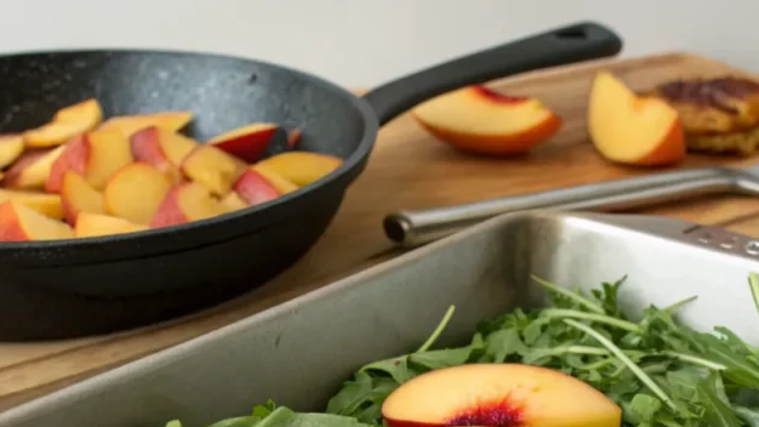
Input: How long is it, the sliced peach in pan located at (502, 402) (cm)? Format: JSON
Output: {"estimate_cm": 7.5}
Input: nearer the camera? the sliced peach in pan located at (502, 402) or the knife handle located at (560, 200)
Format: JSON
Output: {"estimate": "sliced peach in pan"}
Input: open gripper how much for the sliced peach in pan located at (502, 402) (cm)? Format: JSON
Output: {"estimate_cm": 2.0}
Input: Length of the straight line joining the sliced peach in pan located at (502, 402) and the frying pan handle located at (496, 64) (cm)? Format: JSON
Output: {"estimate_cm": 27.9}
